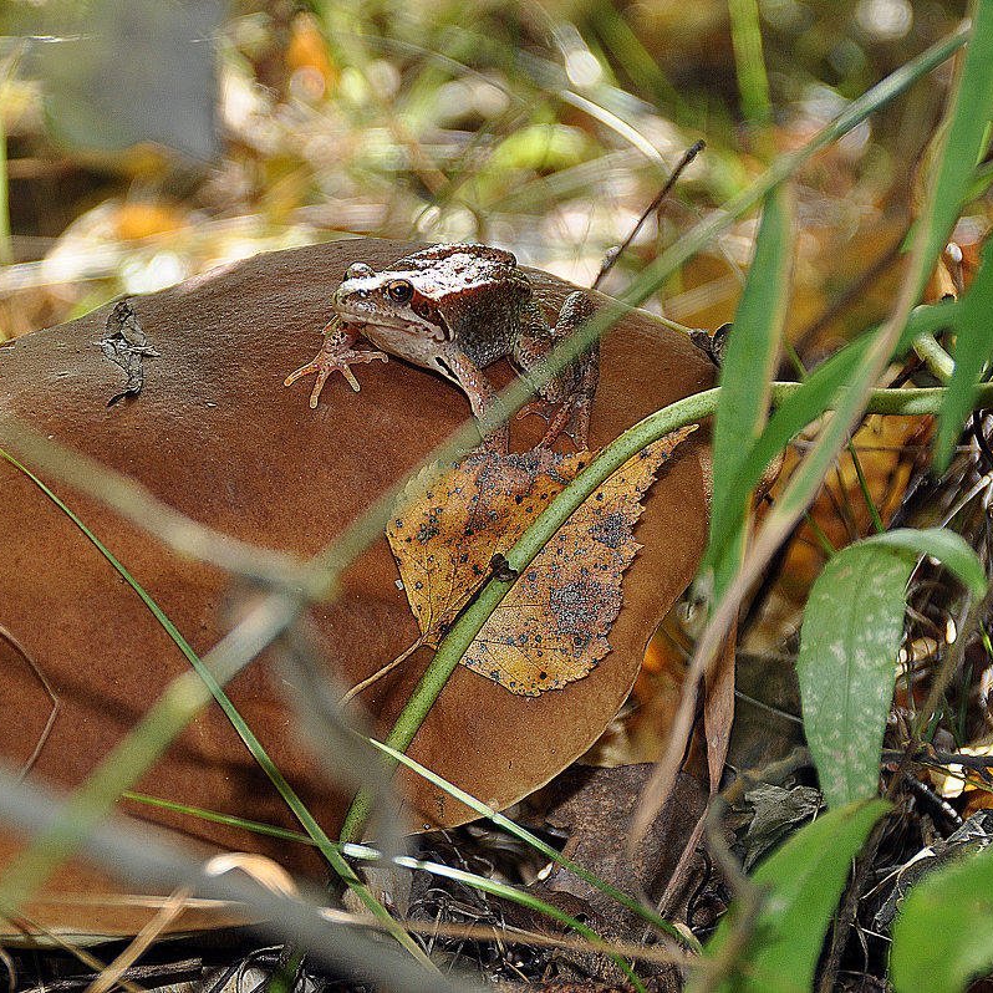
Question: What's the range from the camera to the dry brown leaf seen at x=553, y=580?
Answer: 8.4 in.

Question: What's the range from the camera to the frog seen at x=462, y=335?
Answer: 8.8 in.

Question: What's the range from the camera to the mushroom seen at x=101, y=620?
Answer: 7.7 in.

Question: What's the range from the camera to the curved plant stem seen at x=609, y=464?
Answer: 7.8 in.

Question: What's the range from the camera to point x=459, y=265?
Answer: 9.3 in.

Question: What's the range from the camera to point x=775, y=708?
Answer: 9.7 in.

